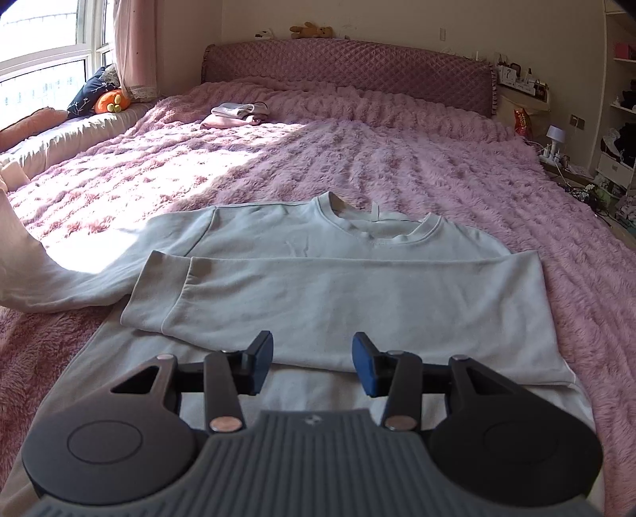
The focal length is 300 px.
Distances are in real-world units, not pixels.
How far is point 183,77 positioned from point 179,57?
16.4 centimetres

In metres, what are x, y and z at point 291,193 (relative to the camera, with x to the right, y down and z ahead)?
(-0.039, -0.127, 0.511)

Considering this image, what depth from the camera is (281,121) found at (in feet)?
4.117

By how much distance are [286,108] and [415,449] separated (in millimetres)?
1591

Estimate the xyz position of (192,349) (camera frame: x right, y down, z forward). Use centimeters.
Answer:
(-10.3, 7.0, 23.2)

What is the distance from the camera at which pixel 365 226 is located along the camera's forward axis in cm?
40.8

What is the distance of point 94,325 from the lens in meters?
0.246

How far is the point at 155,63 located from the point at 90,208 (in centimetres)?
131.8

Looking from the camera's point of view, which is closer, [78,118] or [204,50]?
[78,118]

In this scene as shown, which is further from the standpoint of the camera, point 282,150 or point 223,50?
point 223,50

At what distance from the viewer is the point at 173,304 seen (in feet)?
0.864

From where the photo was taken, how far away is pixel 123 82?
3.674 feet

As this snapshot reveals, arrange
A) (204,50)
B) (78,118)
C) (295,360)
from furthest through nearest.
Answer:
(204,50) → (78,118) → (295,360)

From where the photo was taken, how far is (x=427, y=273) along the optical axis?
32.9 cm

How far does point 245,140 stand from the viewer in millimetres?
877

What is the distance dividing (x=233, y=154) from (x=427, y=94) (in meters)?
1.433

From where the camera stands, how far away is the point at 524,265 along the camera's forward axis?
0.329 meters

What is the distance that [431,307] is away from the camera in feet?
0.917

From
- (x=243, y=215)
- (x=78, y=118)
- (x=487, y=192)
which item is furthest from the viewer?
(x=78, y=118)

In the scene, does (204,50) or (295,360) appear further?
(204,50)

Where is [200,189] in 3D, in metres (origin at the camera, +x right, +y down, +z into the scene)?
(-0.214, -0.145, 0.523)

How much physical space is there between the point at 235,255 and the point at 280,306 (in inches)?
3.78

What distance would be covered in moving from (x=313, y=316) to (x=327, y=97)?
1528 millimetres
